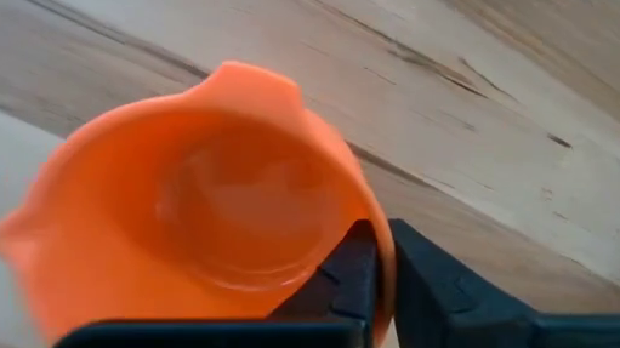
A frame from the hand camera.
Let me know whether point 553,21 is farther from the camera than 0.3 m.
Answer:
Nope.
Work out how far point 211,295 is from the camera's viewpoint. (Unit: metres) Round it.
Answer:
0.13
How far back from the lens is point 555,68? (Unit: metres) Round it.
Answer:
0.13
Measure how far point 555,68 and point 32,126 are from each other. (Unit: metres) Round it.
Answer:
0.18
